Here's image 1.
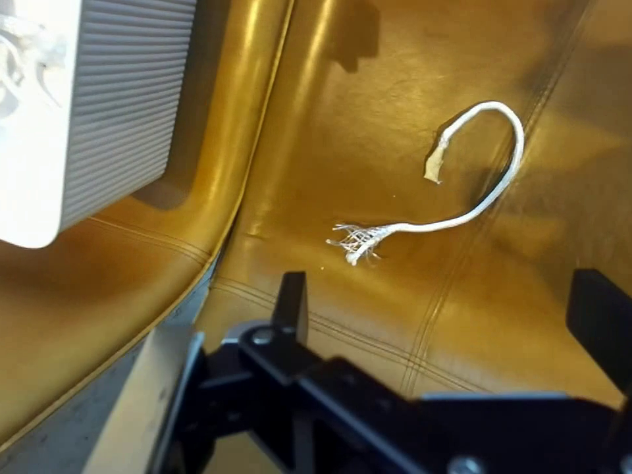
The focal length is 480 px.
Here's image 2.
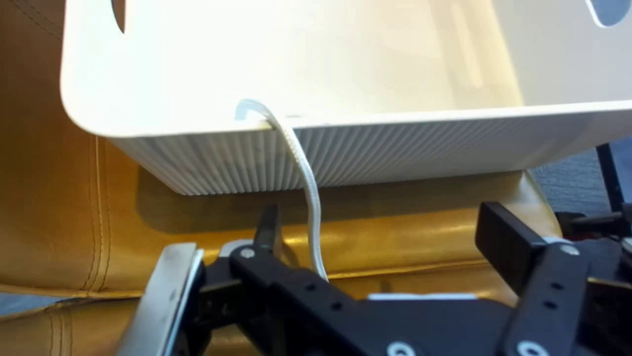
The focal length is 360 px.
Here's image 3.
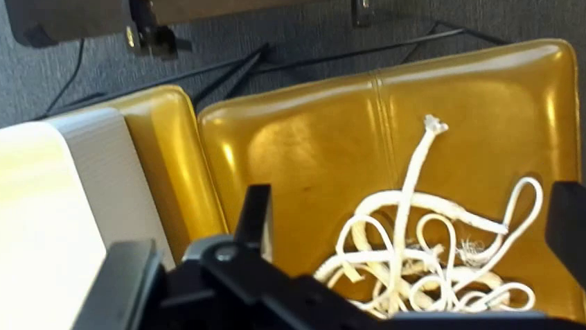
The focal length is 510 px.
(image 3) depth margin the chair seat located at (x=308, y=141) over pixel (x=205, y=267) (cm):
52.0
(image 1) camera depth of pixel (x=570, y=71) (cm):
37.7
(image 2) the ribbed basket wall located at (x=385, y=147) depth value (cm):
22.4
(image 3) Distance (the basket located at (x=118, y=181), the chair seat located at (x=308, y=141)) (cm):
22.6
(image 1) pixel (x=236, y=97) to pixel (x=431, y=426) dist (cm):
39.9
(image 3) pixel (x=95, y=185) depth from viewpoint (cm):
53.6
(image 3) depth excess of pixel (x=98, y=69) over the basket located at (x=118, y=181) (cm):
84.3
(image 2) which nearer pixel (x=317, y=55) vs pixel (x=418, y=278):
pixel (x=418, y=278)
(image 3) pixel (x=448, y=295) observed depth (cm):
65.0
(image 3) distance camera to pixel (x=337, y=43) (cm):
130.4
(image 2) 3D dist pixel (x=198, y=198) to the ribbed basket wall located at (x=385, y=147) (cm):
17.1
